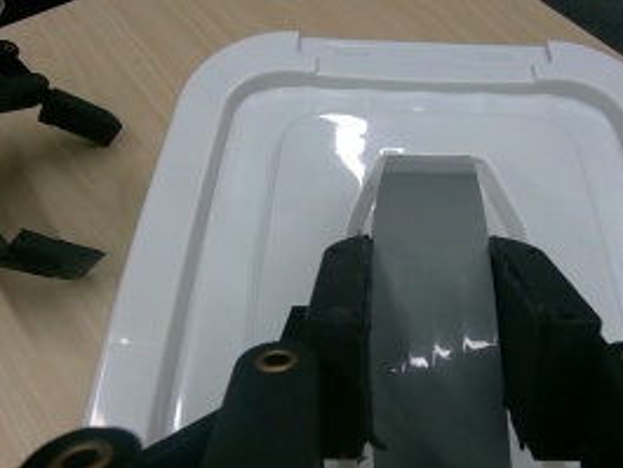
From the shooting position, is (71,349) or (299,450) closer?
(299,450)

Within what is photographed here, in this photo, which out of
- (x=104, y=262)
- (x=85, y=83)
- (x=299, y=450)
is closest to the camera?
(x=299, y=450)

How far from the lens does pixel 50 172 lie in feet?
1.111

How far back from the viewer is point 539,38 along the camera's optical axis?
1.258 feet

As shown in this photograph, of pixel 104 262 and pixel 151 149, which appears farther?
pixel 151 149

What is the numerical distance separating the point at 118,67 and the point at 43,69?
50 millimetres

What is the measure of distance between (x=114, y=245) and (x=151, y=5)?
0.702ft

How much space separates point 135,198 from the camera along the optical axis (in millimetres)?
324

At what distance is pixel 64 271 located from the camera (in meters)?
0.272

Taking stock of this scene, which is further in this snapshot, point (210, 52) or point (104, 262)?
point (210, 52)

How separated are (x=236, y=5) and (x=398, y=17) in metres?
0.127

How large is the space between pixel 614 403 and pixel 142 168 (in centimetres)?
31.7

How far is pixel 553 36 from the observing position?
0.384 meters

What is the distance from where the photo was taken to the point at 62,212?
322 mm

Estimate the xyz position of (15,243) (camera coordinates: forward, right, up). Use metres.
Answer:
(0.256, -0.135, -0.005)

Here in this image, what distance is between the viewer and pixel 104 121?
1.092 feet

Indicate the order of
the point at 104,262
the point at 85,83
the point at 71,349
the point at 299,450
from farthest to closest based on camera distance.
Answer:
the point at 85,83
the point at 104,262
the point at 71,349
the point at 299,450

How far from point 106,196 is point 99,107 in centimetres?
7.6

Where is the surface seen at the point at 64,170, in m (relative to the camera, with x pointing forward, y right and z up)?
(0.339, -0.150, 0.039)

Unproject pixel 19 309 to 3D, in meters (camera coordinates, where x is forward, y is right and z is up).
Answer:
(0.291, -0.151, -0.040)

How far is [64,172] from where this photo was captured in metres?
0.338

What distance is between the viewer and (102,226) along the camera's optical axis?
315mm

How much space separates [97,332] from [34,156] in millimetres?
134
